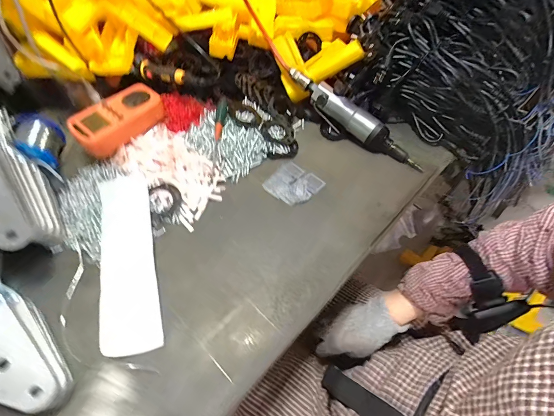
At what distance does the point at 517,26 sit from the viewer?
480 millimetres

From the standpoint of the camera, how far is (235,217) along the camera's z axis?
1.360 feet

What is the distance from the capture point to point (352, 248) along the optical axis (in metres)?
0.388

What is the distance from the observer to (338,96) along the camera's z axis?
0.485m

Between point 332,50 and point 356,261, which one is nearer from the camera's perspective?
point 356,261

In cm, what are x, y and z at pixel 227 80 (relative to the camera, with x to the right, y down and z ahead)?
(-8.9, -22.8, 53.7)

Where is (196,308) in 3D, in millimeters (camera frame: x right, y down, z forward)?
(-92, 114, 341)

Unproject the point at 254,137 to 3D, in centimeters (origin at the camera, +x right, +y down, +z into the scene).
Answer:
(-3.7, -11.3, 47.8)

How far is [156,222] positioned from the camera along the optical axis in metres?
0.399

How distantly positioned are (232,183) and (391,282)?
99.7 cm

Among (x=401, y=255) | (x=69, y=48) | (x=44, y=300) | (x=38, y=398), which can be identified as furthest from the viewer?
(x=401, y=255)

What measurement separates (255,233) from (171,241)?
0.356 feet

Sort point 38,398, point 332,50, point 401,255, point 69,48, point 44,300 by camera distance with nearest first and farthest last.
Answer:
point 38,398
point 44,300
point 69,48
point 332,50
point 401,255

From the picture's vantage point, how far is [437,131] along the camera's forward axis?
0.495m

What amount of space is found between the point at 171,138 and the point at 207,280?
0.228 meters

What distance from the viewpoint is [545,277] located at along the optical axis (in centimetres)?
33.8

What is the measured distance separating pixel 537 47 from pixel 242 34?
0.498m

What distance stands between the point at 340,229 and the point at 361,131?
0.571 feet

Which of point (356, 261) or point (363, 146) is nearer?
point (356, 261)

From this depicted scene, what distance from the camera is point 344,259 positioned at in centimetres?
37.9

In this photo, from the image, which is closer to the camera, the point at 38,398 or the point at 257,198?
the point at 38,398

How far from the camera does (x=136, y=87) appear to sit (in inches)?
18.09

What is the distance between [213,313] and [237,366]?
62 mm
